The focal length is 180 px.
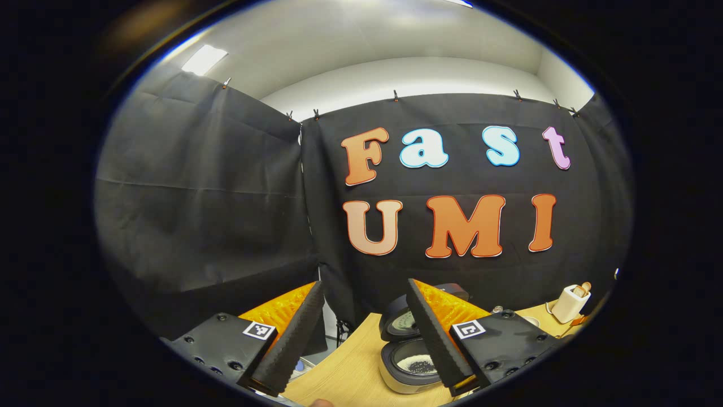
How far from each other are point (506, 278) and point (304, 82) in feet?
7.021

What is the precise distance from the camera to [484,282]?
0.609 m

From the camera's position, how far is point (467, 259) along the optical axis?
659mm

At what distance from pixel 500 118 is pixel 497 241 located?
0.678m

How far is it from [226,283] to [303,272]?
0.461 metres

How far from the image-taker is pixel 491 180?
630 millimetres

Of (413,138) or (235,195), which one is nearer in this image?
(235,195)

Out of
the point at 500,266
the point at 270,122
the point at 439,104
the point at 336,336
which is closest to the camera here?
the point at 500,266

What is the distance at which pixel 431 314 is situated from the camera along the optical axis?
0.088 m

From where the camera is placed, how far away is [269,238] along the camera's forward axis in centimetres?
76.2

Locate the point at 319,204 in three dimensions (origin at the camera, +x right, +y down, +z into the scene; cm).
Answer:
(-24.7, -0.7, 103.7)

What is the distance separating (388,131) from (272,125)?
0.682 meters

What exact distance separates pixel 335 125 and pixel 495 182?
96.9 cm

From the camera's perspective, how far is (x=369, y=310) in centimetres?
94.1

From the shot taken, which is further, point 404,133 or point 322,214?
point 322,214

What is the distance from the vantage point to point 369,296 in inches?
36.20

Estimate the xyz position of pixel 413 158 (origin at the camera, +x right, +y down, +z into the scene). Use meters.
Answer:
(0.244, -0.254, 0.802)

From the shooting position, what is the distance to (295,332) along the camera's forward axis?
2.89 inches

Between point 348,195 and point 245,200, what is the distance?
0.527m

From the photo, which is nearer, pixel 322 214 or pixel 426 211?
pixel 426 211

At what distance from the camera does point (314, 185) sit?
3.454ft

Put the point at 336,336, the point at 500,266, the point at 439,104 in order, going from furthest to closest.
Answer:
the point at 336,336 → the point at 439,104 → the point at 500,266

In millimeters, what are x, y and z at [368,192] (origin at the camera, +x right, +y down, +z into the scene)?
(35, -77, 901)
